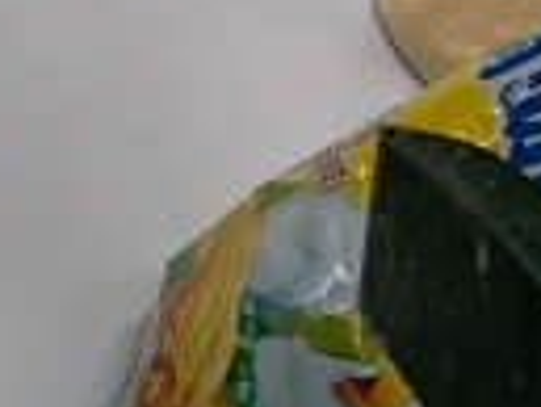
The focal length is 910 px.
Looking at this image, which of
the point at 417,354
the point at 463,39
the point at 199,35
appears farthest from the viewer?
the point at 463,39

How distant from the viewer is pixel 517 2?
333 millimetres

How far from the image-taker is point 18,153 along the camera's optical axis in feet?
0.796

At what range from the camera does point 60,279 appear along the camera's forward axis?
0.761 ft

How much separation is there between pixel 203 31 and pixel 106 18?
37 mm

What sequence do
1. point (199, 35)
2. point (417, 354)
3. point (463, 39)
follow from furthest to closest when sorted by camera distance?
point (463, 39)
point (199, 35)
point (417, 354)

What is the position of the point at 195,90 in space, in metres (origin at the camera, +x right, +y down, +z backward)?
(-0.025, -0.036, -0.294)

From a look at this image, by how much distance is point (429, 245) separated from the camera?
0.100 m

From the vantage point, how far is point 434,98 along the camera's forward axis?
0.185 meters

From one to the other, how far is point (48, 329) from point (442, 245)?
0.480 ft

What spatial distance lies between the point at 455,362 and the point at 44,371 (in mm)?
144

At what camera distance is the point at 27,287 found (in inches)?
8.85

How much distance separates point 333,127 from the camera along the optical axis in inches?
12.69

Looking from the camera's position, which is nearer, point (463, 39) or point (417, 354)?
point (417, 354)

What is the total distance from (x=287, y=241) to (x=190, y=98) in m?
0.118

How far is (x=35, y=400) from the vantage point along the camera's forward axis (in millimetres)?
212

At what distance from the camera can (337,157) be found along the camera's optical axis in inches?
7.47

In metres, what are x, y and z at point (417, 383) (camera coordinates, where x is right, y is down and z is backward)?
(0.014, 0.019, -0.102)

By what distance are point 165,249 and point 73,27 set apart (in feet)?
0.254

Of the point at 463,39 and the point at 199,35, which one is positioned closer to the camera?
the point at 199,35

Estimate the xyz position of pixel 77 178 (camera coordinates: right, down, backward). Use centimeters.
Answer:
(-5.4, -0.7, -25.0)

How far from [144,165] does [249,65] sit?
66 millimetres
